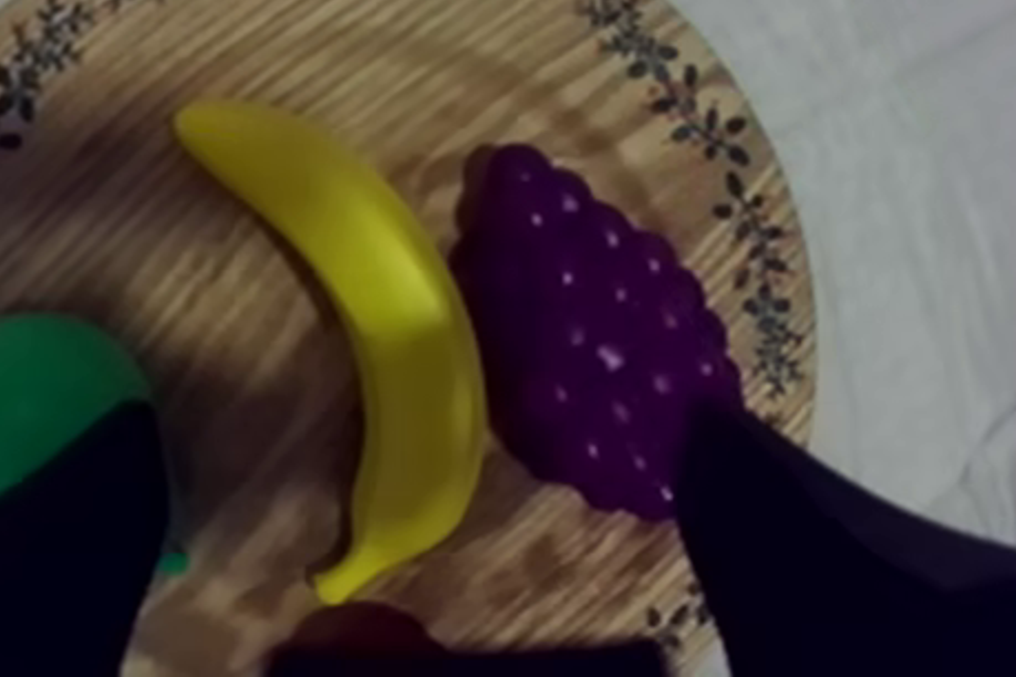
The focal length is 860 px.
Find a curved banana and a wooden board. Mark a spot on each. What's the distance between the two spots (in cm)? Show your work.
Curved banana: pixel (322, 195), depth ~ 24.1 cm
Wooden board: pixel (372, 3), depth ~ 26.4 cm
Offset across the image ~ 6.5 cm
Depth offset = 26.4 - 24.1 = 2.3 cm
Distance = sqrt(offset across the image**2 + depth offset**2) = sqrt(6.5**2 + 2.3**2) = 6.9 cm
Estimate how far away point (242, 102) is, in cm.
25.0
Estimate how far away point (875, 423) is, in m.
0.31
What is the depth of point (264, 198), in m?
0.24
